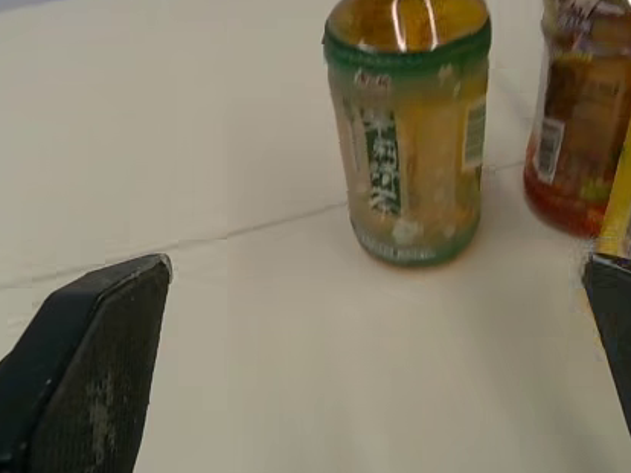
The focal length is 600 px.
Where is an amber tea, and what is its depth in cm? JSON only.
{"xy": [412, 116], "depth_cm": 22.0}
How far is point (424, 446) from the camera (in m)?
0.218
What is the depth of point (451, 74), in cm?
21.1
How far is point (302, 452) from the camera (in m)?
0.223
